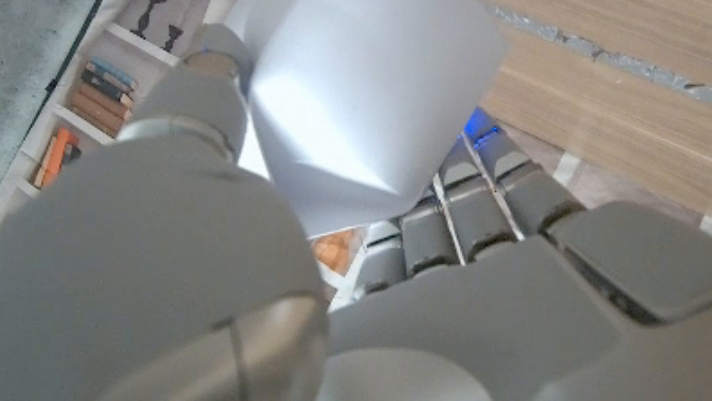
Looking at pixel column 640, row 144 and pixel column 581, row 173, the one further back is pixel column 581, row 173.
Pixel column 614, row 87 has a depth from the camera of 26.3 cm.
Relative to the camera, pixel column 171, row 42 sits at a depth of 70.7 cm.
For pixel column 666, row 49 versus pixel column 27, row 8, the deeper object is pixel column 27, row 8.
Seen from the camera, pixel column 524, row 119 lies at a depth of 44.2 cm.
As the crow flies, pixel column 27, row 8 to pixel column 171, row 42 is 25.4 cm.
